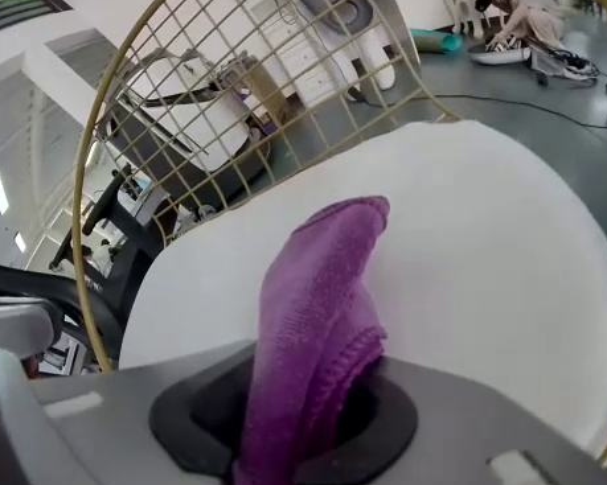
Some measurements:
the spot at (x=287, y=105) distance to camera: 176.3 centimetres
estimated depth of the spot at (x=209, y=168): 111.3 centimetres
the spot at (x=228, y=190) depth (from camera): 125.3 centimetres
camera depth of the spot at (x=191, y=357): 6.9 centimetres
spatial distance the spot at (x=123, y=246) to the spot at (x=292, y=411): 102.8 centimetres
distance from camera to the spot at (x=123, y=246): 69.9 centimetres
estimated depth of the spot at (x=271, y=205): 21.9 centimetres
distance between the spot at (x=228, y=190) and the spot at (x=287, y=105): 120.7 centimetres
